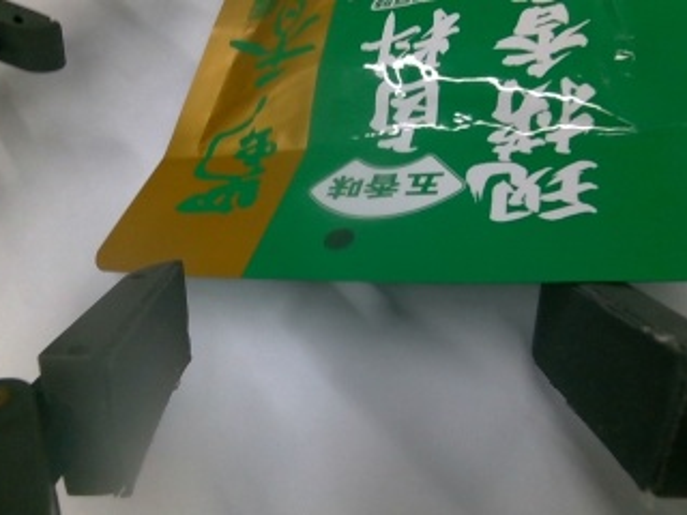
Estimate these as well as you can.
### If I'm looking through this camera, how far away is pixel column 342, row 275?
Roughly 11.2 centimeters.

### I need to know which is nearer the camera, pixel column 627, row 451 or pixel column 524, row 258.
Pixel column 627, row 451.

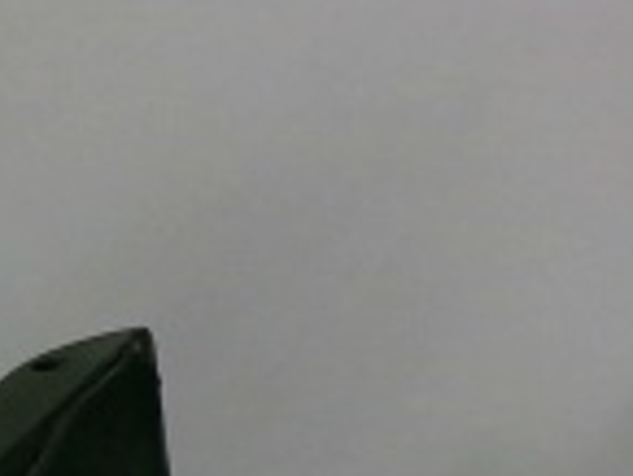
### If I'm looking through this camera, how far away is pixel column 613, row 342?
Roughly 15.6 centimeters.

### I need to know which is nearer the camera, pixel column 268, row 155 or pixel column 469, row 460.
Pixel column 469, row 460.

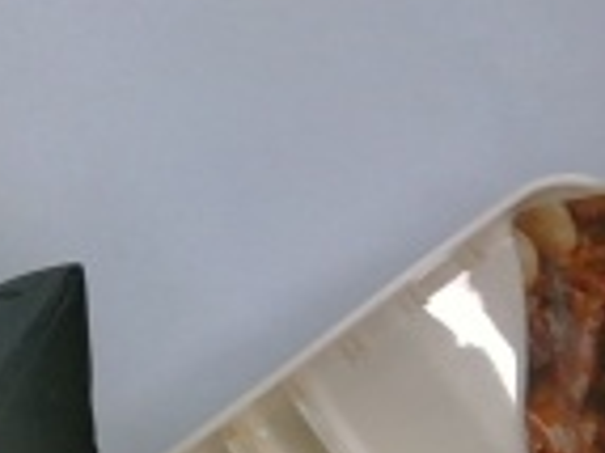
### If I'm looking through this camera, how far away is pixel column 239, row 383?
Roughly 31.7 centimeters.

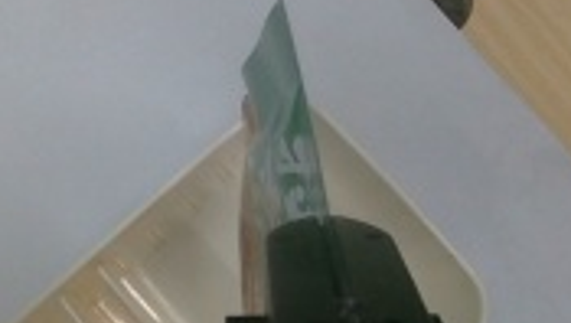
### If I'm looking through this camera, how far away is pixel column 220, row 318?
Roughly 36.9 centimeters.

